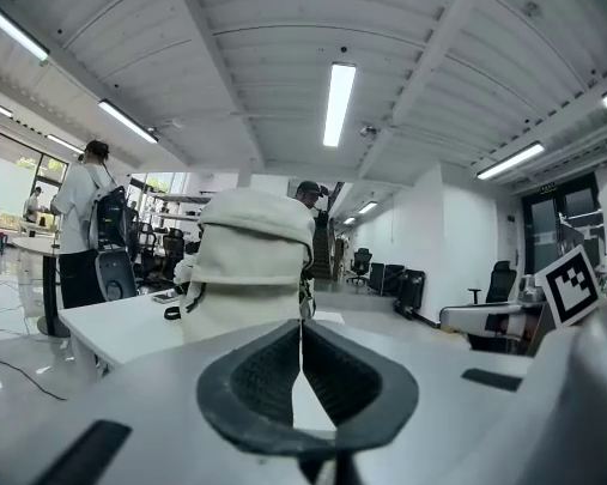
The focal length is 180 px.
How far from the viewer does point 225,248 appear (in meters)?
0.382

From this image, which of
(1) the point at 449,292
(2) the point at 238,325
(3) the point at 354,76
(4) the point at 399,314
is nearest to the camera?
(2) the point at 238,325

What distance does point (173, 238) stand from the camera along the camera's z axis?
2.604 meters

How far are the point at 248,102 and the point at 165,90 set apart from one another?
117.0 cm

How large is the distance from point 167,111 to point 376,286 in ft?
17.167

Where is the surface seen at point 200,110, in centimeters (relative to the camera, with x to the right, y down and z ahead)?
(-151.7, -194.3, 207.1)

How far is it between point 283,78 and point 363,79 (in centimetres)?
89.8

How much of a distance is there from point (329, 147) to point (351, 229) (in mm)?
2242

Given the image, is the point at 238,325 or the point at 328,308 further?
the point at 328,308

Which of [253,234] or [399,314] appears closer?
[253,234]

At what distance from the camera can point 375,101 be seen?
1.788 m

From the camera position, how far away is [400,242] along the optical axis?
4.013 metres

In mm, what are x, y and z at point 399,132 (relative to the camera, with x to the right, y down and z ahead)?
(1454, -1647, 2282)

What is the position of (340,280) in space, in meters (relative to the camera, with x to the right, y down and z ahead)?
(0.948, 0.982, 4.531)

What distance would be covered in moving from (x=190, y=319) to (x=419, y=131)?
10.557 feet

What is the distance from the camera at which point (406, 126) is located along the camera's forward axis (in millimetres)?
2127

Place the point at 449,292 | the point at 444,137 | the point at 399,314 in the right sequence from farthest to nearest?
the point at 399,314 > the point at 449,292 > the point at 444,137

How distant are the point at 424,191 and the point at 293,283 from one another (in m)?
3.920

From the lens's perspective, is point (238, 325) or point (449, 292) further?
point (449, 292)

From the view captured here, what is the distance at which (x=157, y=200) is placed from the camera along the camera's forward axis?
11.009 ft

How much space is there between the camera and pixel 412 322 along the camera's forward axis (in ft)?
9.234

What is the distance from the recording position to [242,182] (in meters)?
3.609

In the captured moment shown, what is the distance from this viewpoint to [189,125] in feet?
7.390
